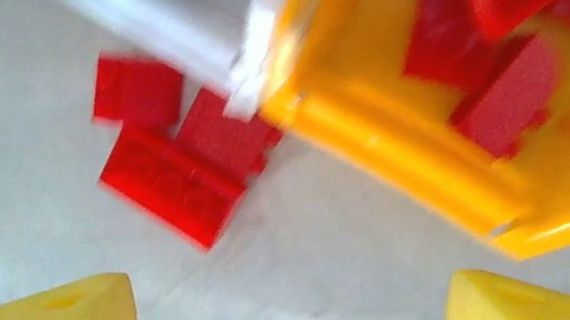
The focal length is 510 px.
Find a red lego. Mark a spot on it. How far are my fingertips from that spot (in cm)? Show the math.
Where the fingertips would meet: pixel (288, 298), depth ≈ 9.3 cm
Red lego: pixel (492, 117), depth ≈ 19.1 cm
Ahead = object depth − fingertip depth = 19.1 − 9.3 = 9.8 cm
Right of the fingertips ≈ 7.8 cm
Down from the fingertips ≈ -3.1 cm
Total distance = √(ahead² + right² + down²) = √(9.8² + 7.8² + (-3.1)²) = 12.9 cm
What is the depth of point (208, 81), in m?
0.215
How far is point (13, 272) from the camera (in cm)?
28.9
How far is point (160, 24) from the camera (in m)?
0.208
